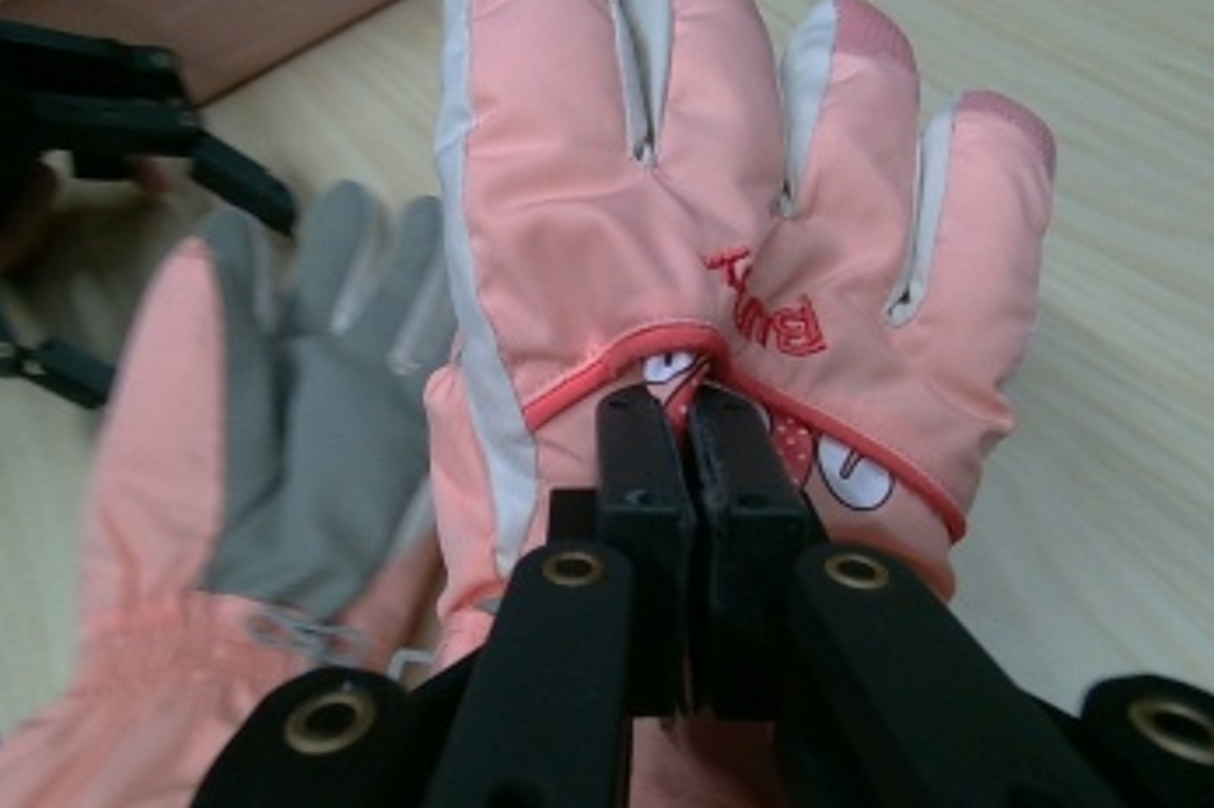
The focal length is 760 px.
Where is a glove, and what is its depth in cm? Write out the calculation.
Position in the image: (257, 568)
Endpoints: (96, 464), (419, 598)
Size in pixels = sqrt((419 - 96)**2 + (598 - 464)**2) = 350 px
True size ~ 9.5 cm
Depth = focal length * true size / size in pixels = 760 * 9.5 / 350 = 20.6 cm
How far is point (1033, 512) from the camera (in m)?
0.20
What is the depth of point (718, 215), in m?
0.12
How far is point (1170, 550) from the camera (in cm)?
18.8
